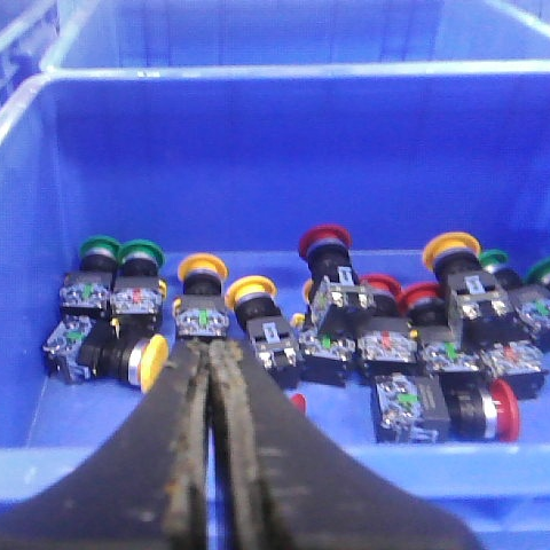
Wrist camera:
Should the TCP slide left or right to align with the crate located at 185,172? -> Left.
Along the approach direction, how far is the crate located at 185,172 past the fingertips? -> 33.4 centimeters.
